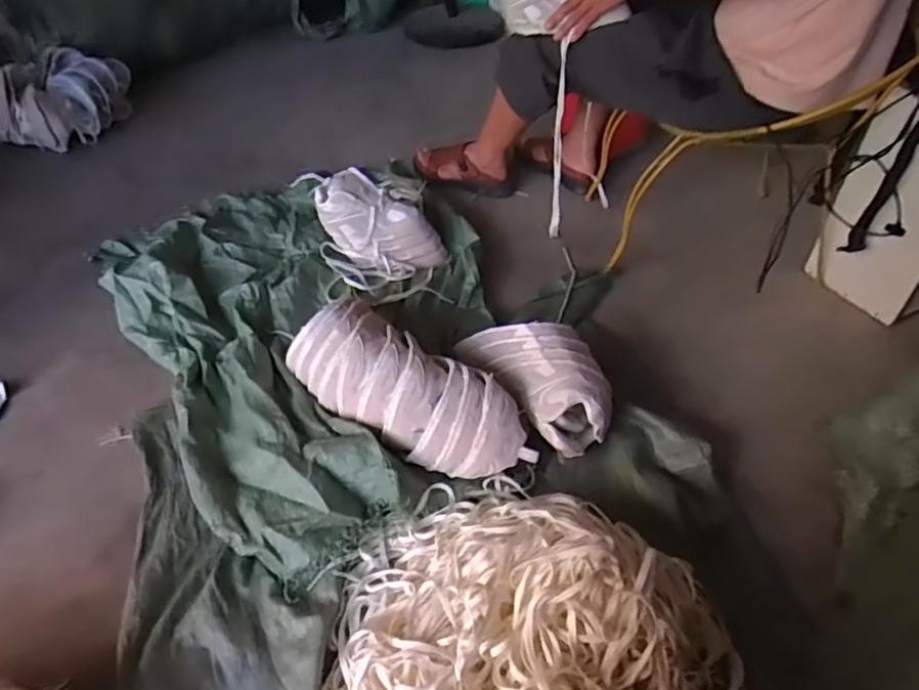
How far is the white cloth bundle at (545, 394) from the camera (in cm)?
103.6
